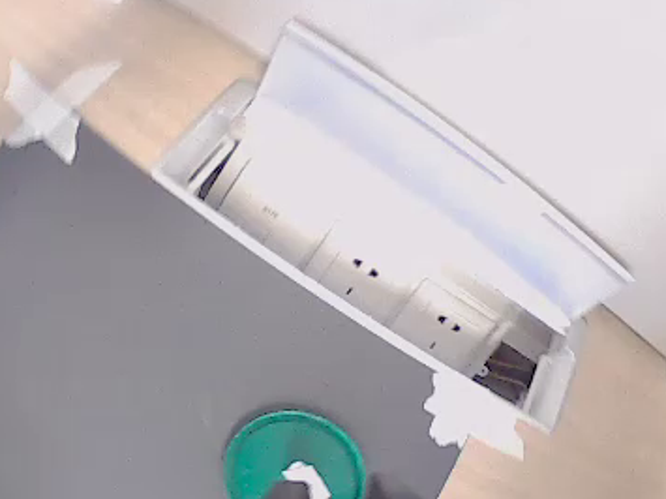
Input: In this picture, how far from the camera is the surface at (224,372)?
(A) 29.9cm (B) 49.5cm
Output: A
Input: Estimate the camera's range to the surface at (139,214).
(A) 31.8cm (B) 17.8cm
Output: A
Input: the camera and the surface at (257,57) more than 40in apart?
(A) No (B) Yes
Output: A
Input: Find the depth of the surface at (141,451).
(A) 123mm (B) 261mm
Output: B
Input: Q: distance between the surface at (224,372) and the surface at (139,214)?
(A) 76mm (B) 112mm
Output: B
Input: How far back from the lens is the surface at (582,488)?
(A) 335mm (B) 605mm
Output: A
